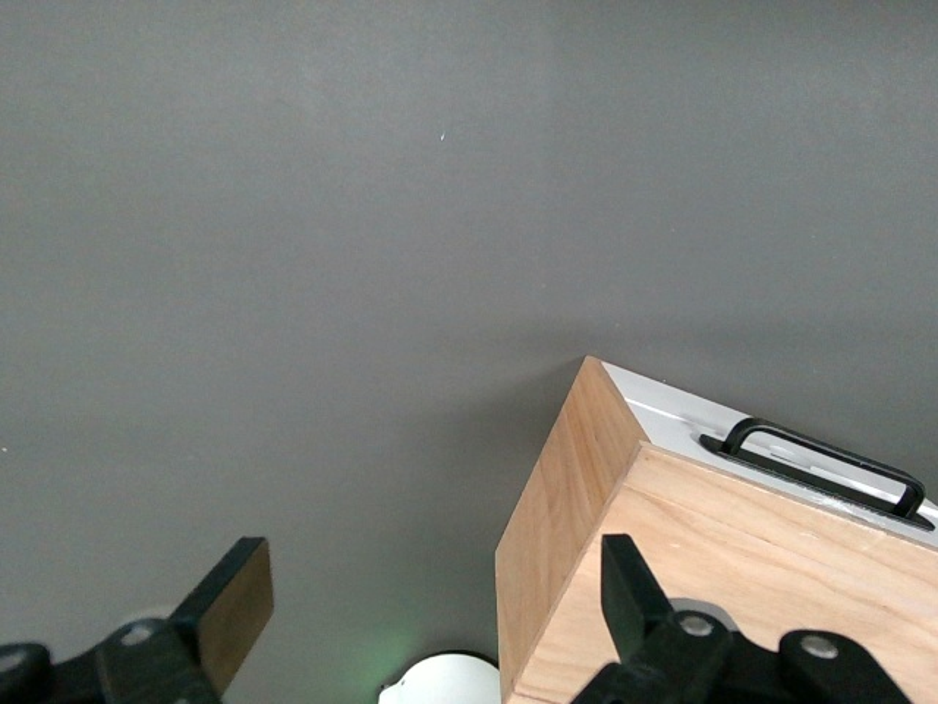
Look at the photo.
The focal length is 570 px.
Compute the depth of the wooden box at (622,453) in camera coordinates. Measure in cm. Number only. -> 40.4
